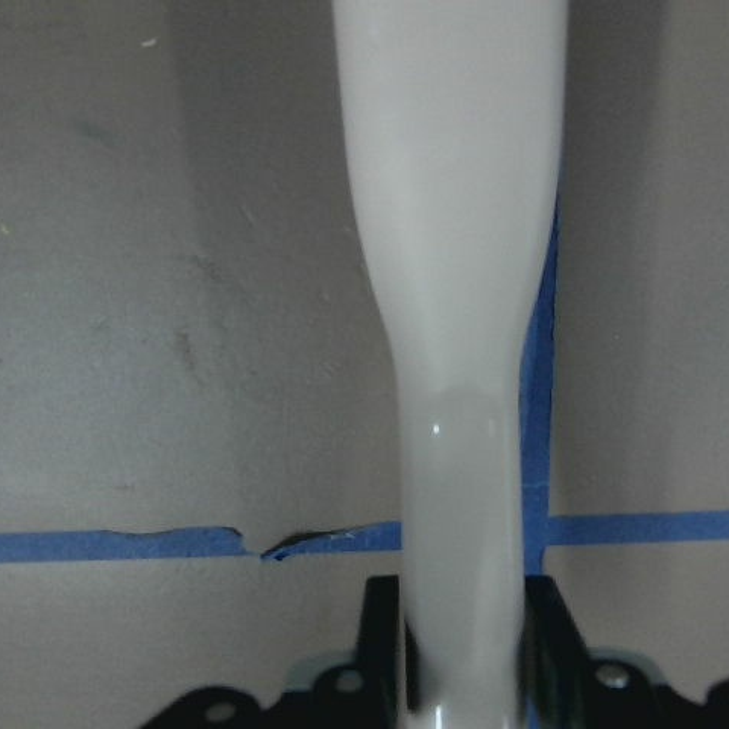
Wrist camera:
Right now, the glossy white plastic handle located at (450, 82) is 11.4 cm from the gripper tips.
